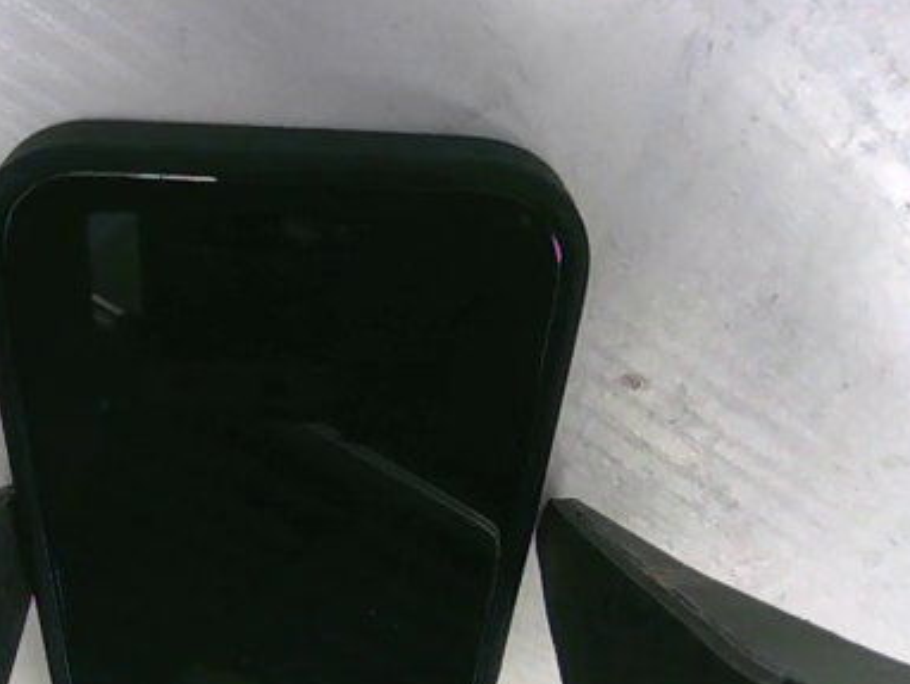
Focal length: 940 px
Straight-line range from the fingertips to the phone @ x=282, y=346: 3.6 centimeters.
